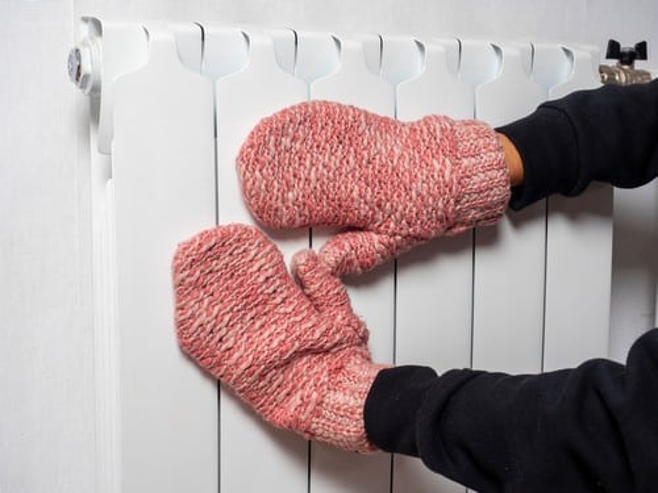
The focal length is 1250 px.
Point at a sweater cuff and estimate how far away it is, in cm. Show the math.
Location: (544, 155)
Edges: (542, 197), (545, 105)
Apparent size = sqrt((545 - 542)**2 + (197 - 105)**2) = 92 px
True size ~ 8.7 cm
Depth = focal length * true size / apparent size = 1250 * 8.7 / 92 = 118.2 cm
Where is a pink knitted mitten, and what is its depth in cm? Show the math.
Location: (371, 178)
Edges: (240, 172), (508, 186)
Apparent size = sqrt((508 - 240)**2 + (186 - 172)**2) = 268 px
True size ~ 23.7 cm
Depth = focal length * true size / apparent size = 1250 * 23.7 / 268 = 110.5 cm
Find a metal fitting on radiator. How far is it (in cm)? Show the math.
Location: (86, 66)
Edges: (84, 38), (87, 95)
Apparent size = sqrt((87 - 84)**2 + (95 - 38)**2) = 57 px
True size ~ 4.8 cm
Depth = focal length * true size / apparent size = 1250 * 4.8 / 57 = 105.3 cm
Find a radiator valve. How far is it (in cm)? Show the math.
Location: (624, 65)
Edges: (602, 75), (645, 55)
Apparent size = sqrt((645 - 602)**2 + (75 - 55)**2) = 47 px
True size ~ 5.1 cm
Depth = focal length * true size / apparent size = 1250 * 5.1 / 47 = 135.6 cm
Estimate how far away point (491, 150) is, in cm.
113.1
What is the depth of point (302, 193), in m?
1.079
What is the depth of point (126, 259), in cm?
105.7
